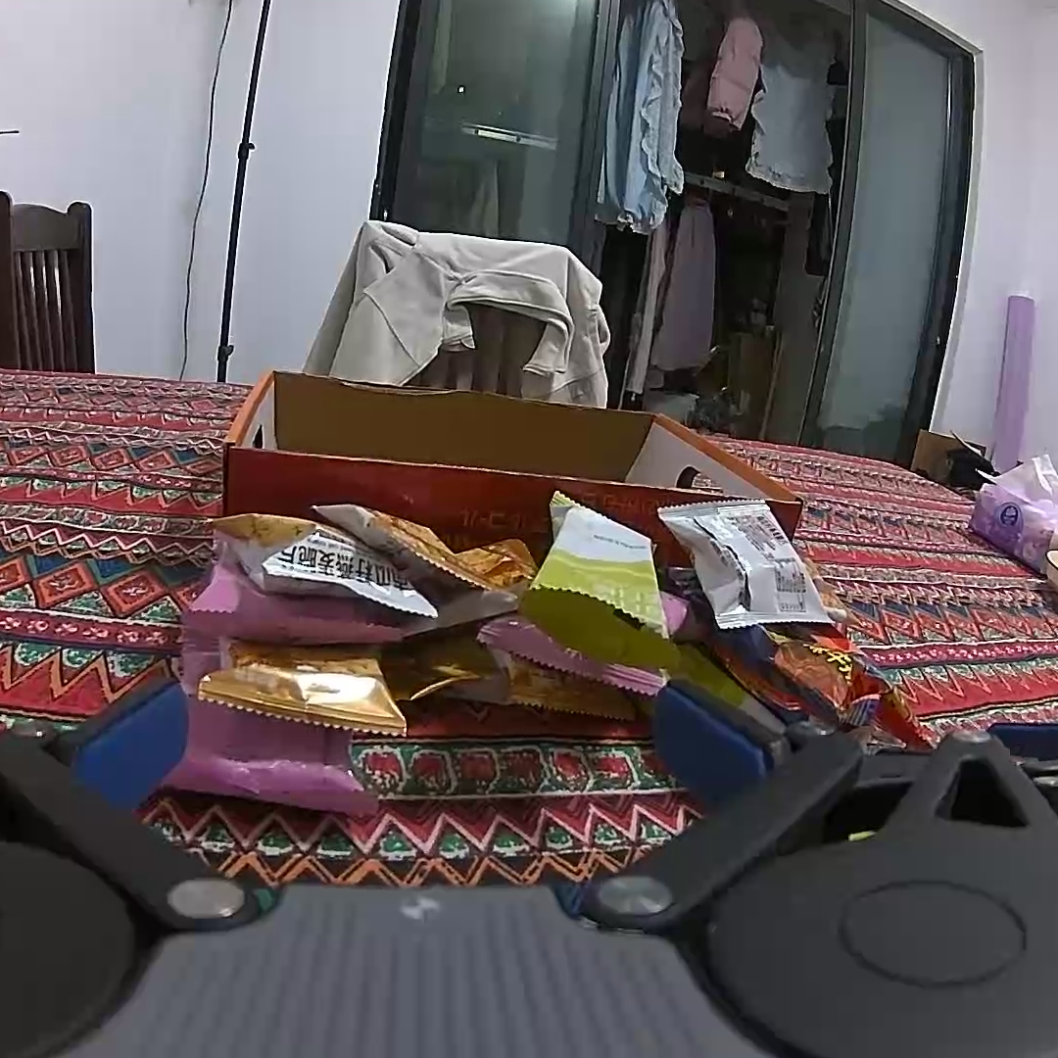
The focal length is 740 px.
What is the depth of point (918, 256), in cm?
234.2
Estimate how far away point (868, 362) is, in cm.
252.4
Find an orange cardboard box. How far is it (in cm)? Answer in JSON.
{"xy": [340, 434], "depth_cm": 58.5}
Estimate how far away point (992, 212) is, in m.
2.19
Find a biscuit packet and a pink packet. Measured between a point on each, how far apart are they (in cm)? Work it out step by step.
Biscuit packet: pixel (285, 553), depth ≈ 24.9 cm
Pink packet: pixel (231, 606), depth ≈ 25.5 cm
Offset in the image plane ≈ 2.9 cm
Depth offset = 25.5 - 24.9 = 0.6 cm
Straight-line distance = √(offset in the image plane² + depth offset²) = √(2.9² + 0.6²) = 3.0 cm
